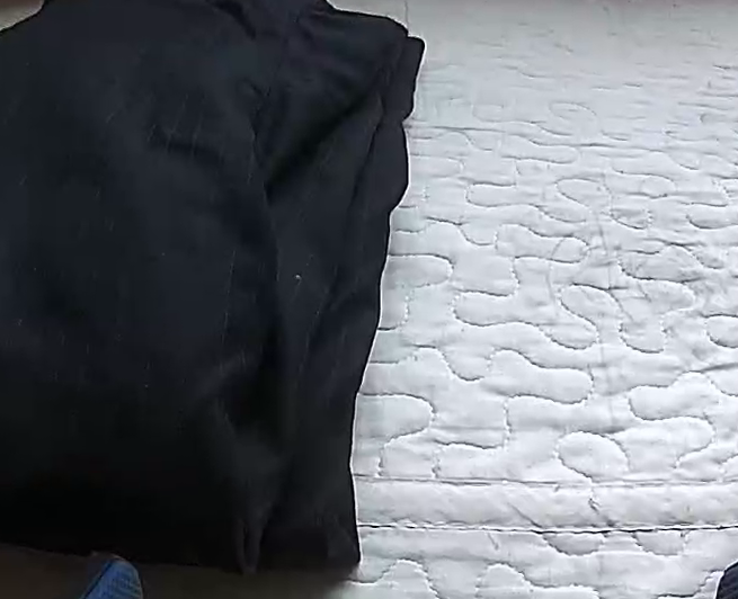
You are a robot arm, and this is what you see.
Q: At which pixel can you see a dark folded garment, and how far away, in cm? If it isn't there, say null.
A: (96, 275), 17.3 cm
